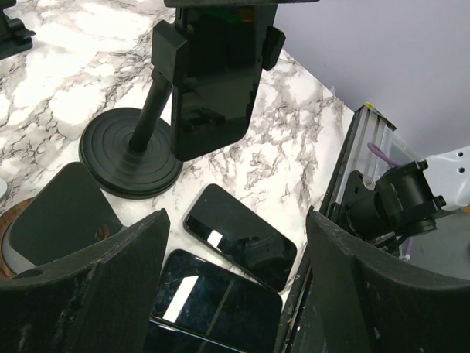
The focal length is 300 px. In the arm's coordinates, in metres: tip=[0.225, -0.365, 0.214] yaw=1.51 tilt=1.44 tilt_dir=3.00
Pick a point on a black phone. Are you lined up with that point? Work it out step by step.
Black phone: pixel (168, 345)
Going straight down, the gripper lands at: (149, 290)
Offset right in the picture ≈ 0.025 m
Offset up in the picture ≈ -0.048 m
Picture right, in the arm's axes = (cos(yaw), sin(yaw)) = (cos(1.51), sin(1.51)) = (0.061, 0.998)
Picture up, in the arm's axes = (-sin(yaw), cos(yaw)) = (-0.998, 0.061)
Move = offset right * picture right + offset up * picture up = 0.025 * (0.061, 0.998) + (-0.048) * (-0.998, 0.061) = (0.049, 0.022) m
Target = tip + move = (0.225, -0.365) + (0.049, 0.022) = (0.274, -0.343) m
Length of the move = sqrt(0.049^2 + 0.022^2) = 0.054 m
Lined up (within 0.02 m)? 0.054 >= 0.02, so no
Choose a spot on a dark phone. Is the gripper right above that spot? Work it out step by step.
Dark phone: pixel (213, 103)
Going straight down, the gripper lands at: (149, 290)
Offset right in the picture ≈ -0.013 m, ignoring height (the point only appears right of the landing spot because of the viewpoint)
Offset up in the picture ≈ 0.082 m
Picture right, in the arm's axes = (cos(yaw), sin(yaw)) = (cos(1.51), sin(1.51)) = (0.061, 0.998)
Picture up, in the arm's axes = (-sin(yaw), cos(yaw)) = (-0.998, 0.061)
Move = offset right * picture right + offset up * picture up = -0.013 * (0.061, 0.998) + 0.082 * (-0.998, 0.061) = (-0.083, -0.008) m
Target = tip + move = (0.225, -0.365) + (-0.083, -0.008) = (0.142, -0.373) m
Length of the move = sqrt((-0.083)^2 + (-0.008)^2) = 0.083 m
Lined up (within 0.02 m)? 0.083 >= 0.02, so no
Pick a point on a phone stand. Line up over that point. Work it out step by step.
Phone stand: pixel (16, 41)
Going straight down, the gripper lands at: (149, 290)
Offset right in the picture ≈ -0.187 m
Offset up in the picture ≈ 0.240 m
Picture right, in the arm's axes = (cos(yaw), sin(yaw)) = (cos(1.51), sin(1.51)) = (0.061, 0.998)
Picture up, in the arm's axes = (-sin(yaw), cos(yaw)) = (-0.998, 0.061)
Move = offset right * picture right + offset up * picture up = -0.187 * (0.061, 0.998) + 0.240 * (-0.998, 0.061) = (-0.251, -0.172) m
Target = tip + move = (0.225, -0.365) + (-0.251, -0.172) = (-0.026, -0.537) m
Length of the move = sqrt((-0.251)^2 + (-0.172)^2) = 0.304 m
Lined up before moving (within 0.02 m)? 0.304 >= 0.02, so no
